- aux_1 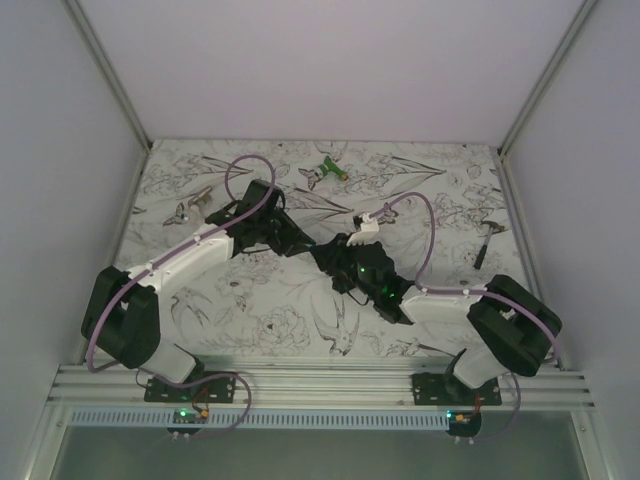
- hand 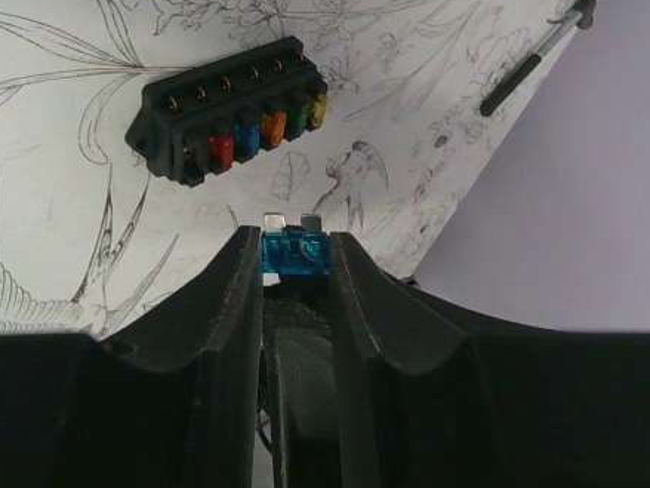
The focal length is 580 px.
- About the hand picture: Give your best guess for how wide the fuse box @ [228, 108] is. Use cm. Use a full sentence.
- The fuse box @ [228, 108] measures 5.1 cm across.
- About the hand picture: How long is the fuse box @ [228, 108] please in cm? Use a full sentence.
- The estimate for the length of the fuse box @ [228, 108] is 10.2 cm.
